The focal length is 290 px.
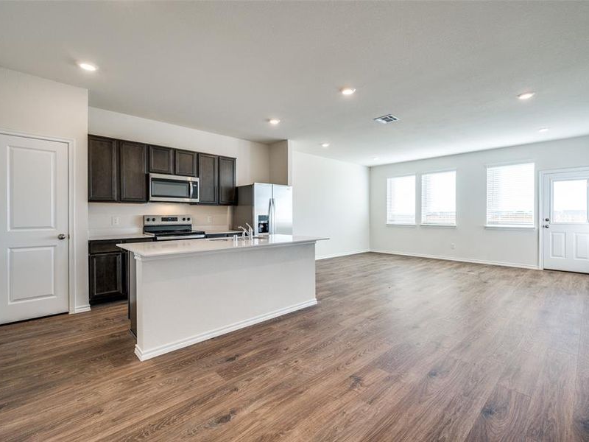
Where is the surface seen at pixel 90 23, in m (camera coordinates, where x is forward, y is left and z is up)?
(2.40, 1.64, 1.59)

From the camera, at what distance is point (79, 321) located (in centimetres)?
331

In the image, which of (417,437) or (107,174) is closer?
(417,437)

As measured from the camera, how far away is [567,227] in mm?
5779

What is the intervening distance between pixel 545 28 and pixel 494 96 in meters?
1.44

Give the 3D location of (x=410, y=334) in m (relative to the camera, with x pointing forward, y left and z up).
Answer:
(2.92, -1.17, -1.14)

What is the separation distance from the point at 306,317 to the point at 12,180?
3.56 meters

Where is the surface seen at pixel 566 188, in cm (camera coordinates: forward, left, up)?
(579, -546, 66)

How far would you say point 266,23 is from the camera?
7.70 ft

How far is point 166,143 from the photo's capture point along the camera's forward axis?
16.2 ft

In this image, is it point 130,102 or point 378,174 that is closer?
point 130,102

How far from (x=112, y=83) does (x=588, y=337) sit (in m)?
5.72

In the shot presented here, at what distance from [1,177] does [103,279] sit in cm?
152

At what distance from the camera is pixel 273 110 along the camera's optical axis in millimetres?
4268

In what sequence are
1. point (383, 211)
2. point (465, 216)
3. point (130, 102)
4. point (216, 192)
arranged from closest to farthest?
1. point (130, 102)
2. point (216, 192)
3. point (465, 216)
4. point (383, 211)

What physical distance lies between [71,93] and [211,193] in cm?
231

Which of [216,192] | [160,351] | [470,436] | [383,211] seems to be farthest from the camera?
[383,211]

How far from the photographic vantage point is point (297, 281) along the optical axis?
12.2 ft

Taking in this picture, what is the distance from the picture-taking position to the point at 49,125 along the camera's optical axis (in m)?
3.45

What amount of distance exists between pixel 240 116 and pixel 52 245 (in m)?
2.94

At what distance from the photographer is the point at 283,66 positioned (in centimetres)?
301

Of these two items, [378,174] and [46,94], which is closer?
[46,94]

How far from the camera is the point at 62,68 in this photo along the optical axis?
10.3 ft
